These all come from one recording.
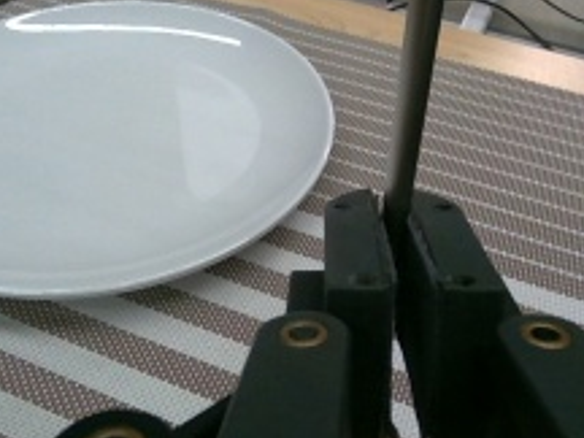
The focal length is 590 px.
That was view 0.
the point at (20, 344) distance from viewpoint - 206mm
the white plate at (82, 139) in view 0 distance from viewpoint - 274mm
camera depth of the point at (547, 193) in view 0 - 262mm
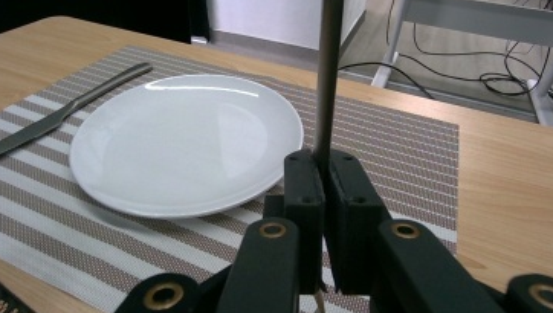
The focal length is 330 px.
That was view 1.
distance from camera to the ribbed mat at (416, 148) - 318mm
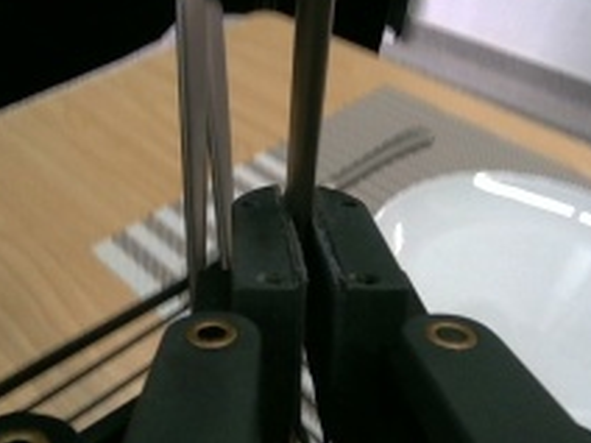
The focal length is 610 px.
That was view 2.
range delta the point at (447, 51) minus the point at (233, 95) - 1472mm
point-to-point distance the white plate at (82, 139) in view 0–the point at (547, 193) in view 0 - 214mm
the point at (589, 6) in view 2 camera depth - 1624mm
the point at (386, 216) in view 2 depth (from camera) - 380mm
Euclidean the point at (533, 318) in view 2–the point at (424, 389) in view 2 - 300mm
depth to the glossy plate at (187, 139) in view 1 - 317mm
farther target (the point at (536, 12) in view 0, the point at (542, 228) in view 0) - the point at (536, 12) in view 0
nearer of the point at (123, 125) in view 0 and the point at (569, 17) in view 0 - the point at (123, 125) in view 0
